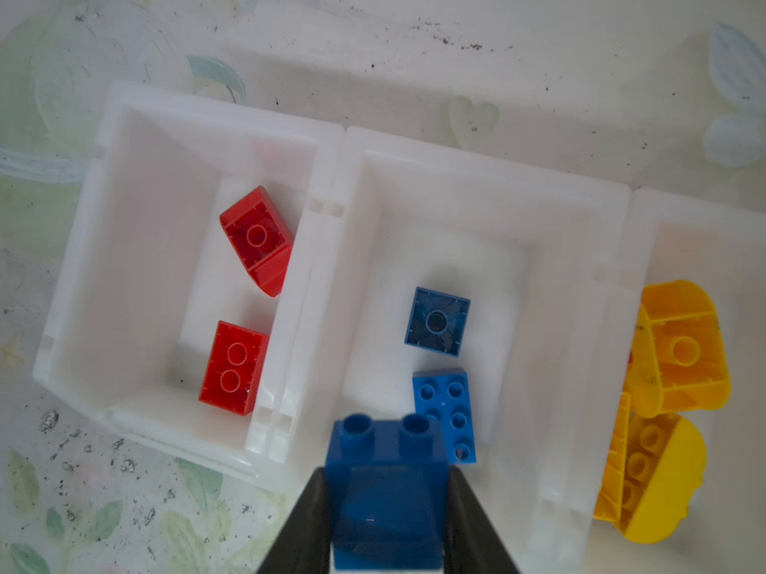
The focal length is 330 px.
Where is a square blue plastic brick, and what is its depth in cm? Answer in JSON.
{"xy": [440, 311], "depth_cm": 19.0}
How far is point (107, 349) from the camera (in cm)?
18.1
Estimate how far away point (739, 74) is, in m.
0.203
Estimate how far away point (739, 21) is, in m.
0.205
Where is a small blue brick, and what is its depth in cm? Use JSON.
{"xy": [388, 462], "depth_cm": 8.3}
